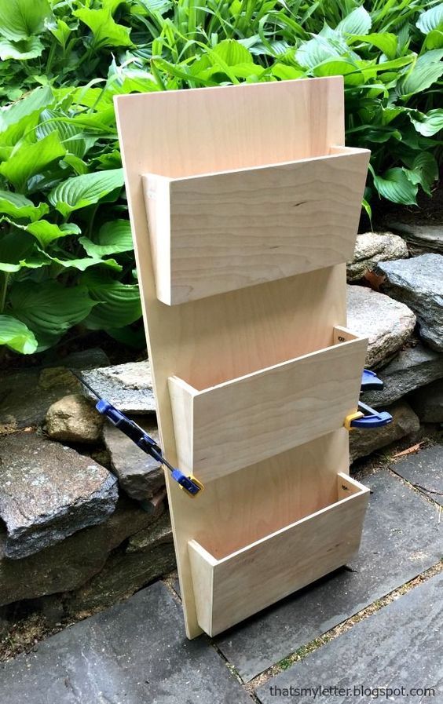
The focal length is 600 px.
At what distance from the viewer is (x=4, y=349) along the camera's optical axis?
5.16 ft

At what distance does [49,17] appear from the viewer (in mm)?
2229

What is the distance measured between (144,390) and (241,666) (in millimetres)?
621

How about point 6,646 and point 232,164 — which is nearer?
point 232,164

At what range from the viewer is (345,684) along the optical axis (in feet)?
3.94

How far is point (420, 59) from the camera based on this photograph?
7.09ft

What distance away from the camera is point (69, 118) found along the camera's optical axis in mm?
1559

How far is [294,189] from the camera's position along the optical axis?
103 cm

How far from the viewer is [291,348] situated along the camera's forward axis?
1229 millimetres

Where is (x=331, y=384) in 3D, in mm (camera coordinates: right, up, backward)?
(227, -68, -1235)

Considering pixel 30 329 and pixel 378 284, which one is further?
pixel 378 284

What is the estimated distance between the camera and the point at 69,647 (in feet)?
4.19

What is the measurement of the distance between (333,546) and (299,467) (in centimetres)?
21

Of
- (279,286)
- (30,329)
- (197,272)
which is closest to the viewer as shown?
(197,272)

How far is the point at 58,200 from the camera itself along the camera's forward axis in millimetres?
1466

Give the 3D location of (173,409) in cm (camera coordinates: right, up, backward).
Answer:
(-9, -10, -109)

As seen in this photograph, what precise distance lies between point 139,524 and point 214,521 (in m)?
0.22

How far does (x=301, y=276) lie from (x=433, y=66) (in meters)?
1.30

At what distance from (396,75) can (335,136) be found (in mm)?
1114

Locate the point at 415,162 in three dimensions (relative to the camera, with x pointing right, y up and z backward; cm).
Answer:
(68, 67, -210)

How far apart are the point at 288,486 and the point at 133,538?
38cm

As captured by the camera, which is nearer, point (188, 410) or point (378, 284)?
point (188, 410)

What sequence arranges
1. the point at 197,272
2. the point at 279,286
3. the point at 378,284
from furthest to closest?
1. the point at 378,284
2. the point at 279,286
3. the point at 197,272
